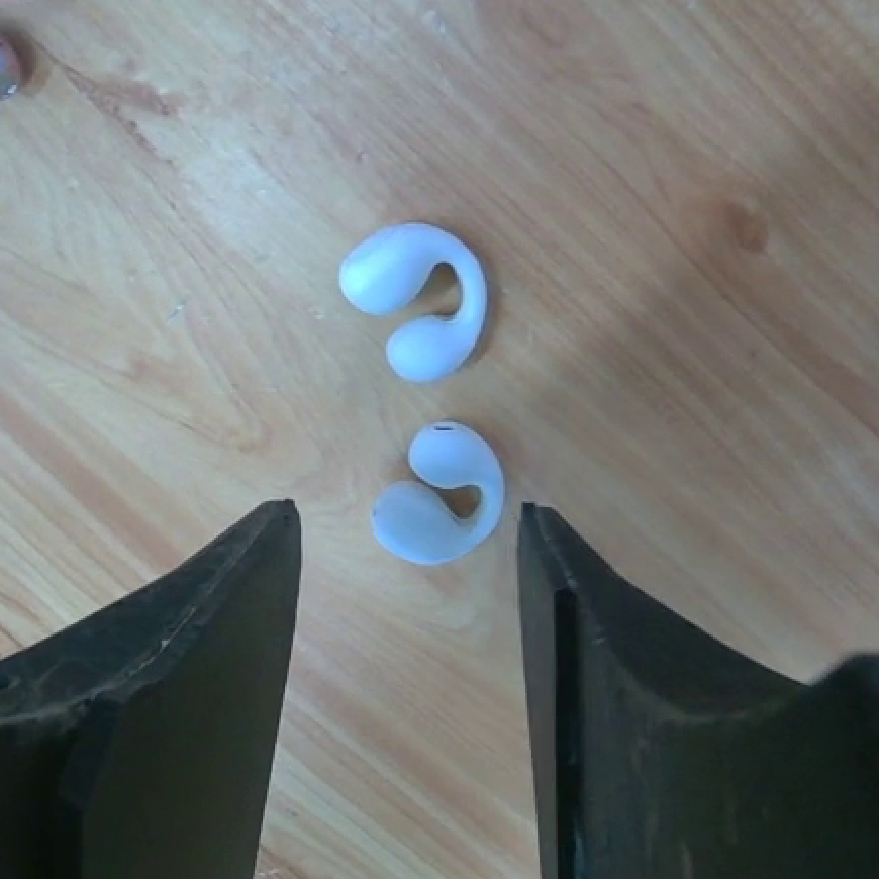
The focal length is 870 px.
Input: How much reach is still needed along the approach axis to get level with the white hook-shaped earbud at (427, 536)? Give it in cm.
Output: Roughly 0.8 cm
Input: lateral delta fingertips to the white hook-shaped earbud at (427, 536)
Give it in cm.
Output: Right by 0.5 cm
